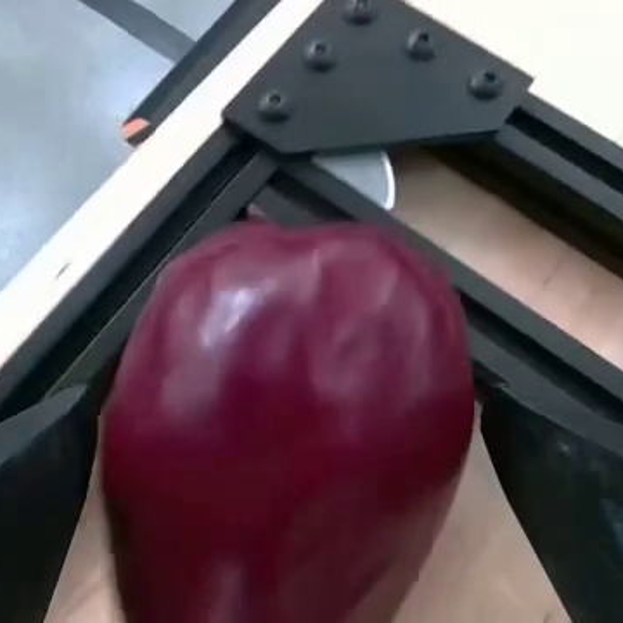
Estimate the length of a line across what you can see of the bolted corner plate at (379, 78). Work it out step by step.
True size ≈ 7.7 cm
Edges: (250, 81), (506, 62)
Apparent size = √((506 - 250)² + (81 - 62)²) = 257 px
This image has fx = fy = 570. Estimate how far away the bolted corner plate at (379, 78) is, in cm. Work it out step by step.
Distance = focal length · true size / apparent size = 570 · 7.7 / 257 = 17.1 cm
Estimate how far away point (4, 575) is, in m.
0.073
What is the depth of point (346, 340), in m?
0.094
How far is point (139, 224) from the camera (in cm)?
15.5
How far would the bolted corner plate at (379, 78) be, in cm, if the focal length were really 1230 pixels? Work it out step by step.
Distance = focal length · true size / apparent size = 1230 · 7.7 / 257 = 36.9 cm
